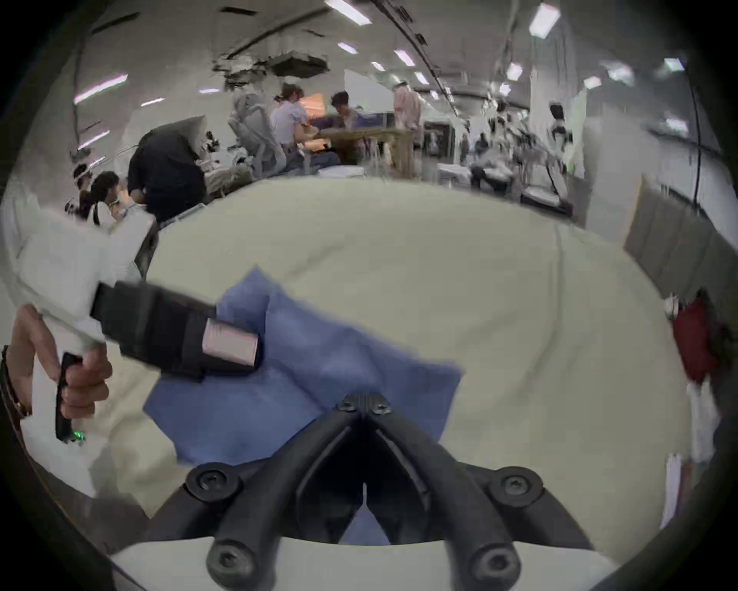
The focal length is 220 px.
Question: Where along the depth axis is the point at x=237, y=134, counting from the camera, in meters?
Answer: 1.190 m

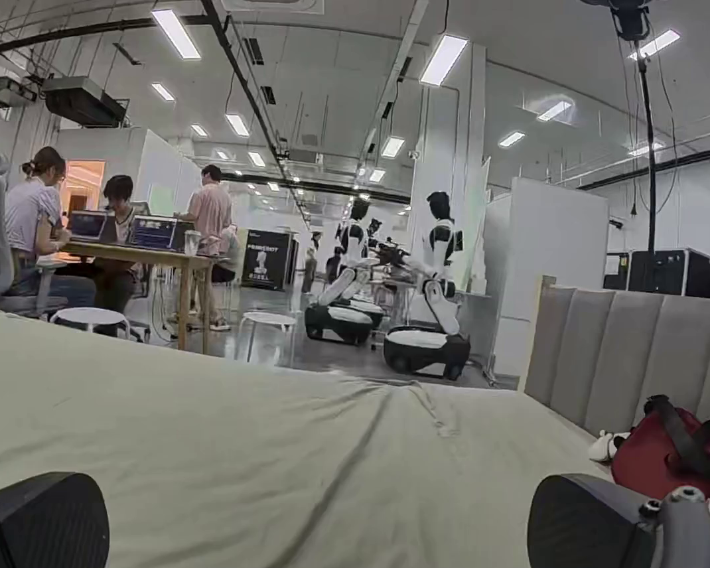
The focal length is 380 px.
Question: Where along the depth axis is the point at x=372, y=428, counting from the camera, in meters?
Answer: 0.719 m

